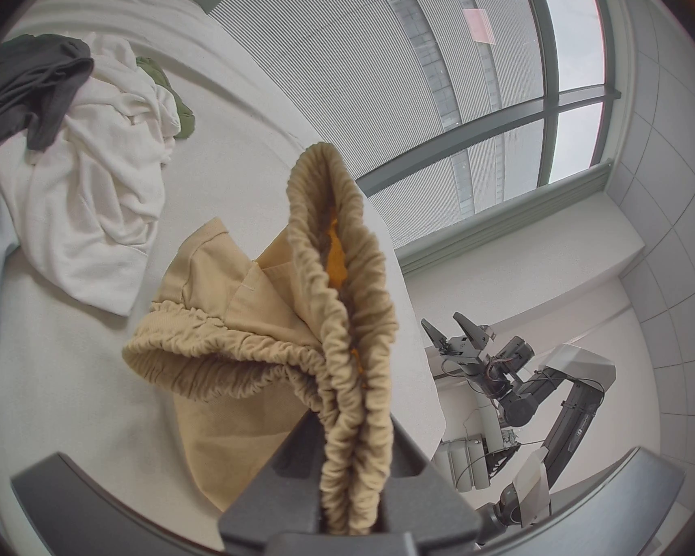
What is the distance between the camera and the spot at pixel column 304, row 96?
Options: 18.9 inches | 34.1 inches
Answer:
34.1 inches
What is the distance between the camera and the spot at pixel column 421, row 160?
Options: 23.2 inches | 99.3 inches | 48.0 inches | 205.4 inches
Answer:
48.0 inches
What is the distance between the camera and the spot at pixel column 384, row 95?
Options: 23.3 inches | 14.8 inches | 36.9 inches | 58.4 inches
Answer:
36.9 inches
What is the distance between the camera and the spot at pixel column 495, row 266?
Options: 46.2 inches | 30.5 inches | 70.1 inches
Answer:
70.1 inches
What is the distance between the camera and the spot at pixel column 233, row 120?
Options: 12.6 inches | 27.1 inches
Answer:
12.6 inches
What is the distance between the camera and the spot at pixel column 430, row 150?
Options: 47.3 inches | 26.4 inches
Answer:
47.3 inches
